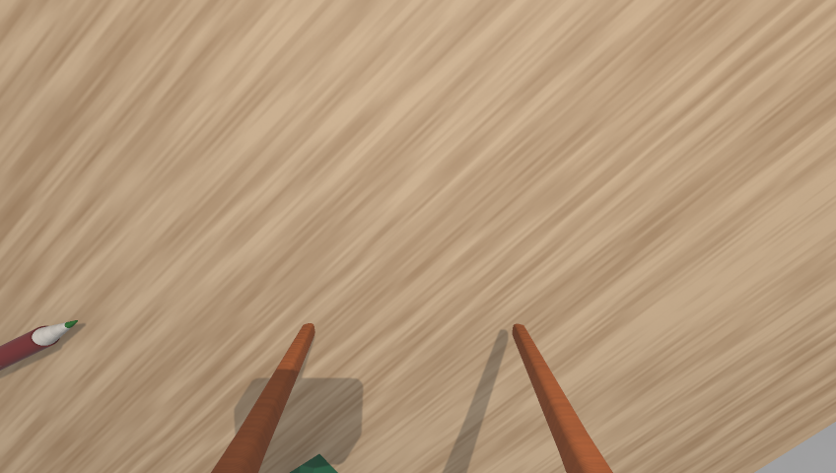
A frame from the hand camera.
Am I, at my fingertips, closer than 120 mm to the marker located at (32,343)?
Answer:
No
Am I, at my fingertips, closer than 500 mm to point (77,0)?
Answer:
Yes
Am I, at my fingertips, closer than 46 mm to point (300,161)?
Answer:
No
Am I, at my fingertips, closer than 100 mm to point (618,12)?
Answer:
No
